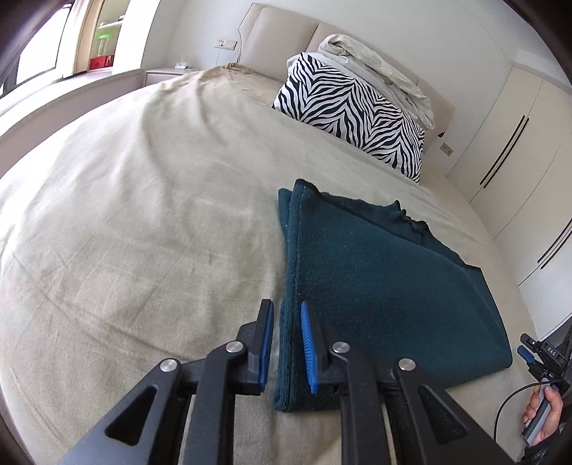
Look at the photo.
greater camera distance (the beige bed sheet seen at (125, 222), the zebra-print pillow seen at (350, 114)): the zebra-print pillow
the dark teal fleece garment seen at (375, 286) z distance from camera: 20.6 cm
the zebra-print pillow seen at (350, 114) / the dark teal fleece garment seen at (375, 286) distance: 63.0 cm
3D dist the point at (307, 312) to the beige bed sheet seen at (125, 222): 16.9 cm
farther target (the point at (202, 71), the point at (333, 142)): the point at (202, 71)
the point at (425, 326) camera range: 19.8 cm
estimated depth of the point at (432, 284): 24.4 cm
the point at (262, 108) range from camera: 53.0 cm
